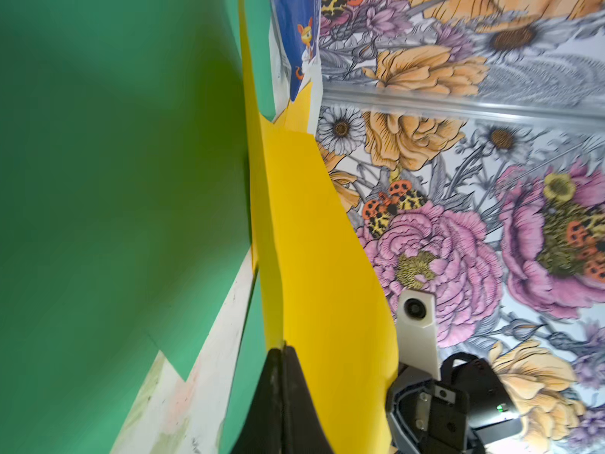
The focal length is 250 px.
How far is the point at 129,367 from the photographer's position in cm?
12.4

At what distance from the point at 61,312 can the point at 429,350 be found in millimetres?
298

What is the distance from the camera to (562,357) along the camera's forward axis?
24.67 inches

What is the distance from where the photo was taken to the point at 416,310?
0.953 feet

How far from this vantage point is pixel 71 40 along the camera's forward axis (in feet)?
0.231

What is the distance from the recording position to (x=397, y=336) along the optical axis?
285 mm

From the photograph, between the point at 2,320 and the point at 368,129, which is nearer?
the point at 2,320

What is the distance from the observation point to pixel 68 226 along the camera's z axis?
8.1cm

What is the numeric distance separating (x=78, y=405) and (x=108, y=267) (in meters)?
0.054

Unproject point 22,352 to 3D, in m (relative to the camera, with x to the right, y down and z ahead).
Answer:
(-0.089, 0.037, 0.075)

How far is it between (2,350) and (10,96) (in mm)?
68

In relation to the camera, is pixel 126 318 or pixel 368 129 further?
pixel 368 129

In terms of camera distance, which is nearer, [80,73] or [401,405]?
[80,73]

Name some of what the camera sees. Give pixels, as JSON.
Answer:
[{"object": "raised yellow sheet", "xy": [322, 274]}]

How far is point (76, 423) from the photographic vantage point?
3.94 inches

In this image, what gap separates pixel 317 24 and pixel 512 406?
41.4cm

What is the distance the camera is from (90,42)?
76mm

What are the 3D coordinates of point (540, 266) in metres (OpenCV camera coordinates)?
(0.537, 0.084, 0.622)
